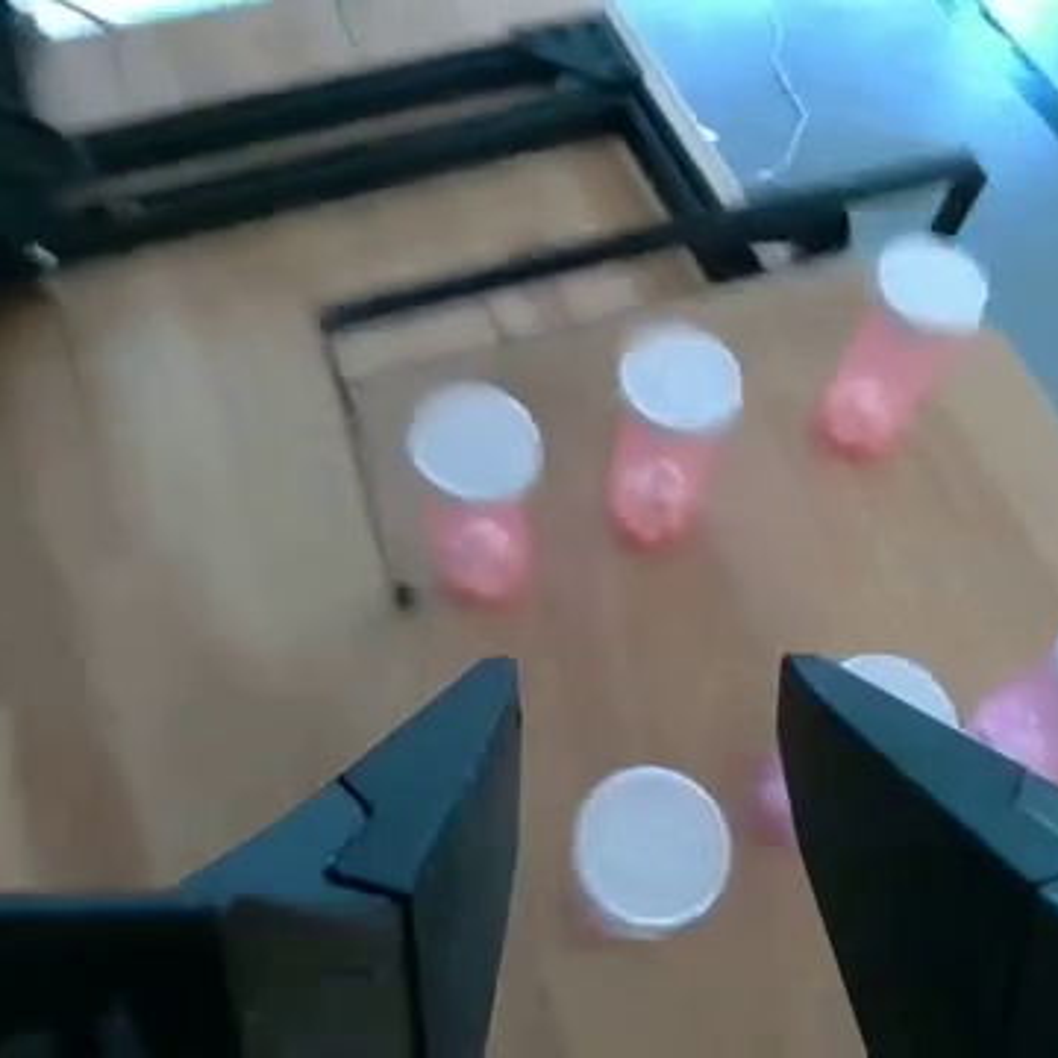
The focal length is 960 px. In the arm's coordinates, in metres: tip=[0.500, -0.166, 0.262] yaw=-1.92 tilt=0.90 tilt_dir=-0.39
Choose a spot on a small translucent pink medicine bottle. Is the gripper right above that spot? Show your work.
Small translucent pink medicine bottle: pixel (474, 439)
Going straight down, the gripper lands at: (594, 888)
Error right in the image ≈ -0.028 m
Error up in the image ≈ 0.075 m
Image right, in the arm's axes = (cos(yaw), sin(yaw)) = (cos(-1.92), sin(-1.92)) = (-0.342, -0.940)
Image up, in the arm's axes = (-sin(yaw), cos(yaw)) = (0.940, -0.342)
Move = error right × image right + error up × image up = -0.028 × (-0.342, -0.940) + 0.075 × (0.940, -0.342) = (0.080, 0.001) m
Goal = tip + move = (0.500, -0.166) + (0.080, 0.001) = (0.580, -0.165) m
Distance to move = √(0.080² + 0.001²) = 0.080 m
Lined up (within 0.02 m)? 0.080 ≥ 0.02, so no
